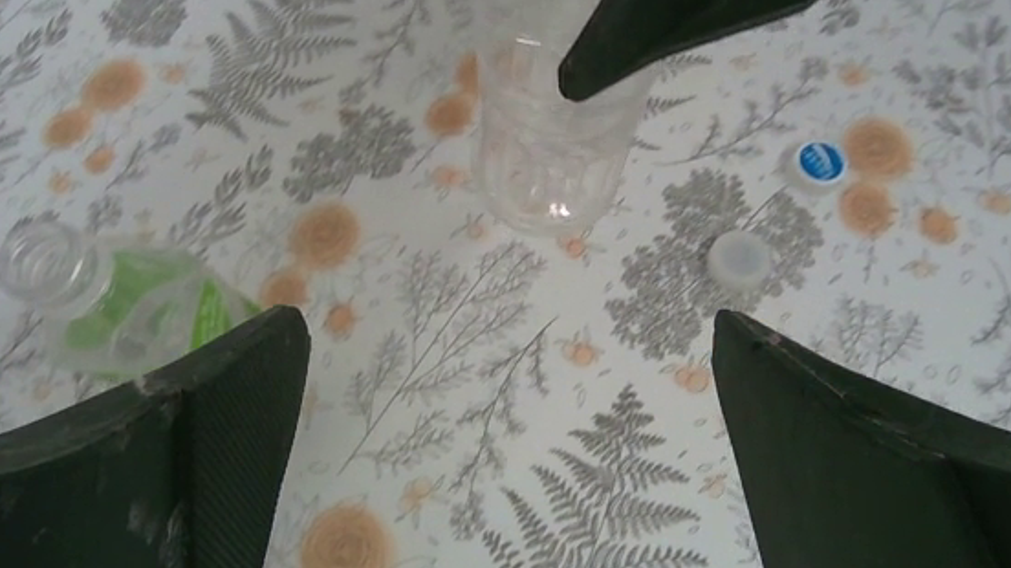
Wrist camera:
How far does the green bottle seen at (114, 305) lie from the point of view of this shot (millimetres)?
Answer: 272
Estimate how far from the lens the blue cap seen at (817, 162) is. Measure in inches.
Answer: 15.8
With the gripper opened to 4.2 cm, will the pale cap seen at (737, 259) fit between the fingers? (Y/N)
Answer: Y
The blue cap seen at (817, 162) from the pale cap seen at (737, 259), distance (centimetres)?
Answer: 7.5
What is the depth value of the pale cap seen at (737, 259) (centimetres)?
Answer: 38.6
